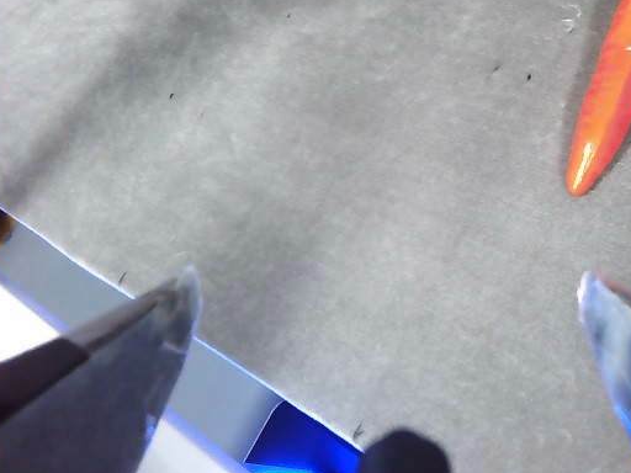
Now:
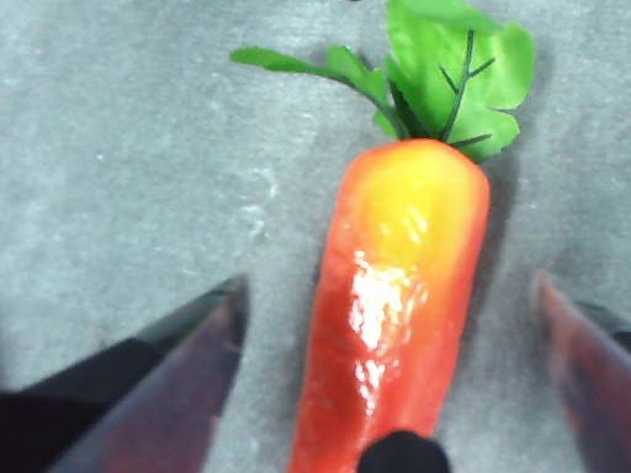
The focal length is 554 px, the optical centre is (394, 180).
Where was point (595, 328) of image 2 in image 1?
on the gripper
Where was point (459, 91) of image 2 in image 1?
out of view
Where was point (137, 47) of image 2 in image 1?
out of view
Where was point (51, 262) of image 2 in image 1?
[474, 37]
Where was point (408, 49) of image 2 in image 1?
out of view
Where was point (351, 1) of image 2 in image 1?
out of view
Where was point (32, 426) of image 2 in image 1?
on the gripper
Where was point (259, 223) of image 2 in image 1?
[571, 26]
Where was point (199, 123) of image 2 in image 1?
out of view
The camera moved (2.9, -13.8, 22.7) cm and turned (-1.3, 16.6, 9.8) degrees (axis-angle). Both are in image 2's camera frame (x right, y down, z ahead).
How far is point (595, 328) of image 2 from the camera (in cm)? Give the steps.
Same point in image 1: it moves with the camera, so can't triangulate
Depth ≈ 10.4 cm
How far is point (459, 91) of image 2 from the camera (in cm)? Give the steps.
Same point in image 1: out of view, so can't triangulate
Depth ≈ 15.0 cm
